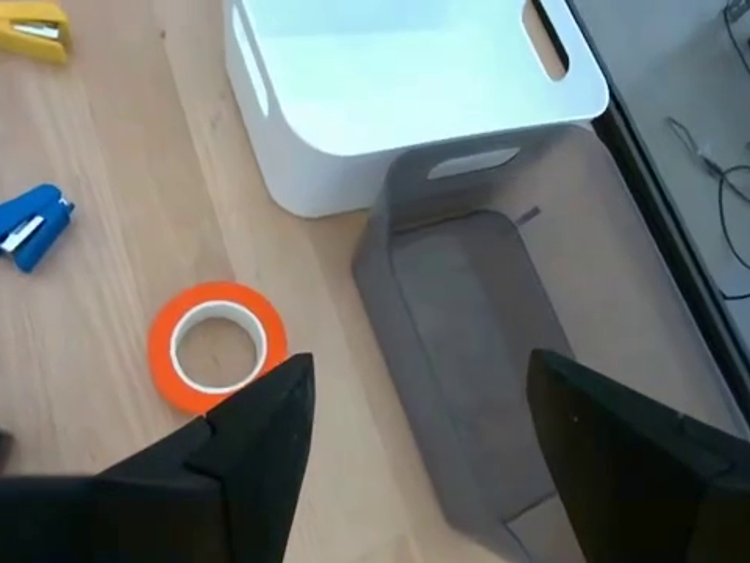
To line the hand up with the white bin seen at 371,78, how far left or right, and how far up or down, in meters? Round it. Use signs: + is right and down.
[-0.01, -0.07]
Do you need to move left to be aligned with the orange tape roll seen at 221,299? Yes or no?
Yes
Measured only along the gripper's pointing direction, how far away from the fingertips is the orange tape roll seen at 221,299, in meters? Round it.
0.12
Along the viewing direction, how far away is the white bin seen at 371,78, in meters? Round it.
0.33
